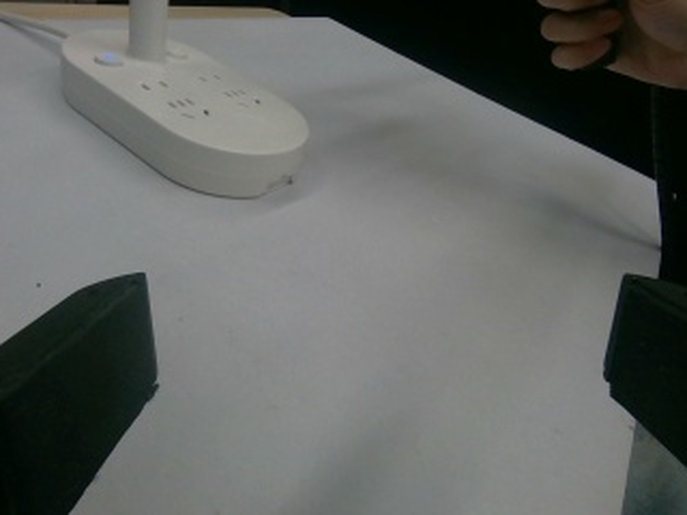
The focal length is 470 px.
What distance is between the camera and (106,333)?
0.071 meters

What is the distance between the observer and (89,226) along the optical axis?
8.49 inches

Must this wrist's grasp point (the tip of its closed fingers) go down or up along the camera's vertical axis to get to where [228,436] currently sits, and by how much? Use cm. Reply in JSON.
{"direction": "down", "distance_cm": 5.5}

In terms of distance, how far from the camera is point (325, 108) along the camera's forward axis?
1.343ft

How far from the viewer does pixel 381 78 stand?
0.526 meters

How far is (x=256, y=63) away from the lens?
44.7 centimetres

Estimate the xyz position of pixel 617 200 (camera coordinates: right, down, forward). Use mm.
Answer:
(264, -55, 452)

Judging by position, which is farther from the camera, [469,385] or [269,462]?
[469,385]

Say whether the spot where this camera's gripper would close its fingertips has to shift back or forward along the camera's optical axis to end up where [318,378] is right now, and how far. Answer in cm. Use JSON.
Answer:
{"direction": "forward", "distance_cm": 7.6}

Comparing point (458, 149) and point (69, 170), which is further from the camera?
point (458, 149)

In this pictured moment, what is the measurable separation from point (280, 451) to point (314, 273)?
0.097 metres

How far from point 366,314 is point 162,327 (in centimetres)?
9.3

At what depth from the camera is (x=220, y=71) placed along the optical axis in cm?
32.4

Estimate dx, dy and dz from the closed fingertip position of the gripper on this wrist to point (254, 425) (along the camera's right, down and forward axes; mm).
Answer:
(-40, 54, 52)

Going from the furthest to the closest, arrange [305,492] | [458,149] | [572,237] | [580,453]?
[458,149] → [572,237] → [580,453] → [305,492]

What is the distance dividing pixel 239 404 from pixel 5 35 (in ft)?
1.157

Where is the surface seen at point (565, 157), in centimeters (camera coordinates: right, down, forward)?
(23.9, -10.8, 50.2)

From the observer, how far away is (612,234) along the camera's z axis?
1.266 feet

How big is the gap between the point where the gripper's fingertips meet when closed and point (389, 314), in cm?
12.0

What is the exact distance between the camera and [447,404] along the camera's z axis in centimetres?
19.8

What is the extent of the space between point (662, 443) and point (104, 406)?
9.1cm

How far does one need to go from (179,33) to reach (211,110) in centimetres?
23.4

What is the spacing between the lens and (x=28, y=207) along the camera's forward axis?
0.702 ft

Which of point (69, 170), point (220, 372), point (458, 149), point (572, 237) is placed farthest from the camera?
point (458, 149)

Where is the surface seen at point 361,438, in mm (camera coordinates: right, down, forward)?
(7, 68, 174)

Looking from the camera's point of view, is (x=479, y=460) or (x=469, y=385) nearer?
(x=479, y=460)

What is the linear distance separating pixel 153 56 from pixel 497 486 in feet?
1.010
